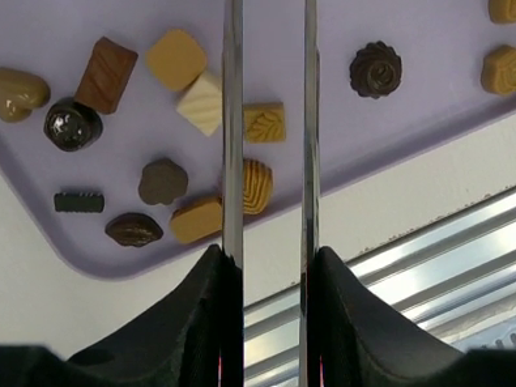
Is the dark brown chocolate near 131,229's width bigger than 0.008 m? (Y/N) Y.
Compute the norm of the vector from the brown block near 111,66 to the dark brown chocolate near 131,229. No need to be exact. Tell me briefly. ~0.09 m
Find the depth of the brown block near 111,66. No need to be exact. Tell me briefly. Depth: 0.26 m.
Jaw opening for the brown block near 111,66? No need to be exact. Tell me briefly. The brown block near 111,66: about 0.02 m.
wondering how long the dark brown chocolate near 131,229 is
No need to be exact. Tell me briefly. Maybe 0.03 m.
Work out how long the brown block near 111,66 is. No need to be exact. Tell me briefly. 0.03 m end to end.
